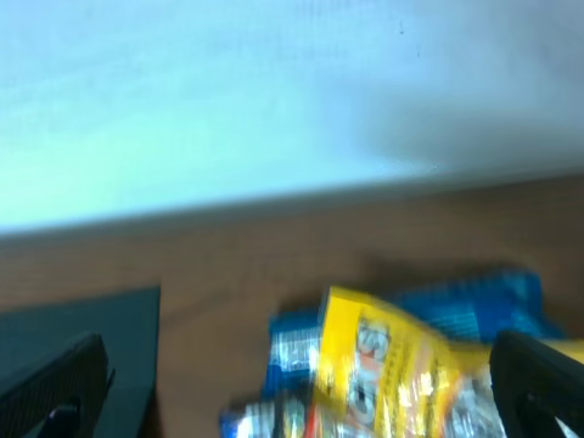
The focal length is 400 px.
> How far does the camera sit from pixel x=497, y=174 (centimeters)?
Around 28.7 centimeters.
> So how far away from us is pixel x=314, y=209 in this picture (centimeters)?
31.9 centimeters or so.
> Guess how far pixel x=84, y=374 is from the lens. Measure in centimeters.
Roughly 8.7 centimeters from the viewpoint.
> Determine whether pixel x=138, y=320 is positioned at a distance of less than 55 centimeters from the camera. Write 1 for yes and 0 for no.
1
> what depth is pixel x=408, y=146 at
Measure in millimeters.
Somewhere near 298 millimeters.
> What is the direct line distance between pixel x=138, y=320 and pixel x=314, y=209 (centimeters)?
Roughly 17.3 centimeters.
